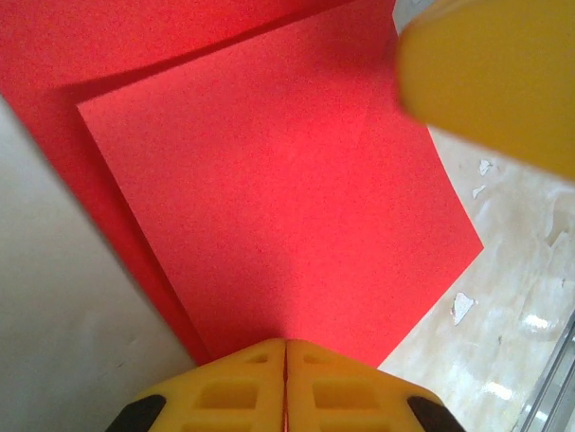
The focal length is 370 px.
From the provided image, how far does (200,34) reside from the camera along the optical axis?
75 mm

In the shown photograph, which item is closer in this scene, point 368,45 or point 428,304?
point 368,45

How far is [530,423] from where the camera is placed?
0.699 feet

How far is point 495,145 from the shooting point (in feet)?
0.195

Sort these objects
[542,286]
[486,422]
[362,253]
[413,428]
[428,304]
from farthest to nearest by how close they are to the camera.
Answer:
[542,286] → [486,422] → [428,304] → [362,253] → [413,428]

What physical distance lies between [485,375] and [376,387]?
0.135m

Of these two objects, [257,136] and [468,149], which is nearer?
[257,136]

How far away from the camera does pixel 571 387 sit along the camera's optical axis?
0.831ft

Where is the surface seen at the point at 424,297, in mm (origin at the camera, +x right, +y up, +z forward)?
(49, -29, 133)

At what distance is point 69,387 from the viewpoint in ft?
0.216

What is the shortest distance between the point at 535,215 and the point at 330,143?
14.7cm

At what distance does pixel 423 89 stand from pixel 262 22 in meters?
0.040

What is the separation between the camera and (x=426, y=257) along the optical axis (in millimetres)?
132

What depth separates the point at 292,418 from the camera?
5.8 cm

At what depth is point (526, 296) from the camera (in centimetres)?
19.2

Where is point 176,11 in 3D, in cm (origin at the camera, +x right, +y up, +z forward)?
(-2.1, 3.9, 7.2)

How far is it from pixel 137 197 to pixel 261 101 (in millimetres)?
35

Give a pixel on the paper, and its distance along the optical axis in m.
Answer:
(270, 200), 0.088 m
